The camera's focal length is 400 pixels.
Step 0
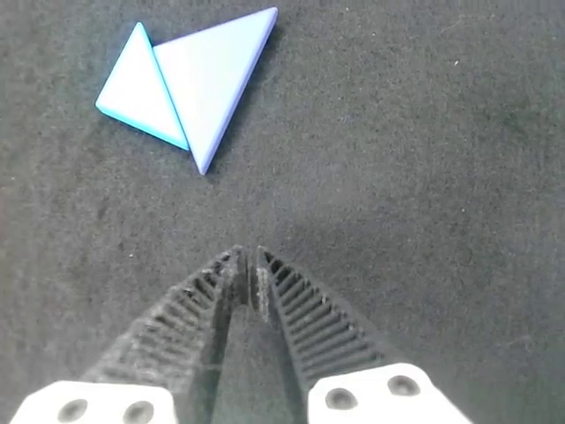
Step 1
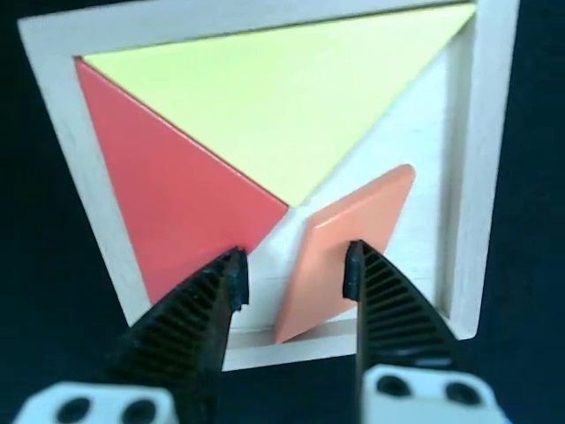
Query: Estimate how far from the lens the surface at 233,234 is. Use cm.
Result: 13.2 centimeters
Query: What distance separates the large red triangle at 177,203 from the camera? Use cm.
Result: 12.6 centimeters
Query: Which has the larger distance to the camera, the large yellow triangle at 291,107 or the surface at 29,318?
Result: the surface at 29,318
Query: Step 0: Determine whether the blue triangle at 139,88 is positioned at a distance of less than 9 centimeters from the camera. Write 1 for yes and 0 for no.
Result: 0
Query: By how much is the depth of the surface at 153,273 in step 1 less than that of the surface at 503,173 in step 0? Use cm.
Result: 2.5 centimeters
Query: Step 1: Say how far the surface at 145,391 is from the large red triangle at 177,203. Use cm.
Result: 6.4 centimeters
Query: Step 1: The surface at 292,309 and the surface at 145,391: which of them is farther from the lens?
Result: the surface at 292,309
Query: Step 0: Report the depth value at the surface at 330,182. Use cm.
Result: 15.5 centimeters
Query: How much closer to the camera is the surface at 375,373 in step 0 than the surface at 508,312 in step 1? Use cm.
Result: 7.6 centimeters
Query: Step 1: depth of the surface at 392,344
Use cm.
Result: 8.8 centimeters
